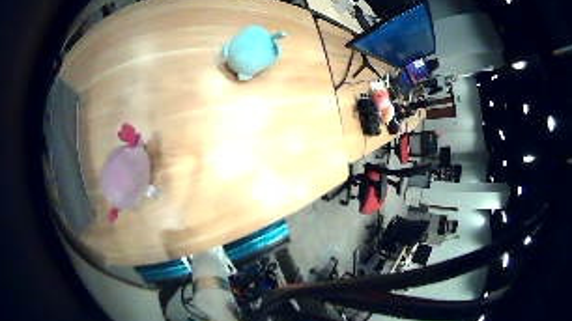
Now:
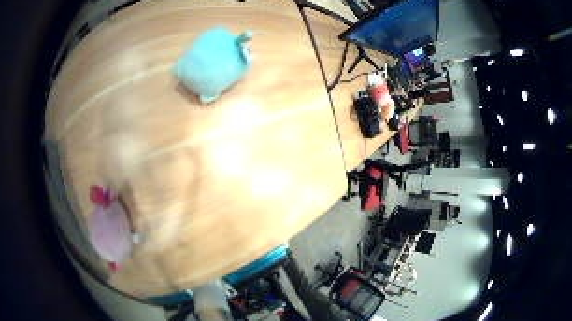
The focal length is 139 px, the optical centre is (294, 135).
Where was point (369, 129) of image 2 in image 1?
[369, 129]
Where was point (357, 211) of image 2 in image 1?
[356, 215]
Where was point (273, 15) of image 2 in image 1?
[293, 23]
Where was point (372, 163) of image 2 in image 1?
[372, 167]
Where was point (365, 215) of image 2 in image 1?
[363, 222]
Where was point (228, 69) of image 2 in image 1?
[263, 58]
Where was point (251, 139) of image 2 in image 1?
[271, 116]
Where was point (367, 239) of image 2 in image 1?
[364, 248]
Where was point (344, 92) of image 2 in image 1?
[348, 93]
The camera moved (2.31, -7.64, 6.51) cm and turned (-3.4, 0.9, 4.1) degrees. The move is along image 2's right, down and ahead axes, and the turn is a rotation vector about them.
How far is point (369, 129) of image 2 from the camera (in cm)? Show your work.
In image 1: (369, 129)
Lens distortion: too large to triangulate
Depth: about 57.9 cm
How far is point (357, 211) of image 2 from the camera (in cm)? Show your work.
In image 1: (356, 215)
Lens distortion: too large to triangulate
Depth: about 177.8 cm
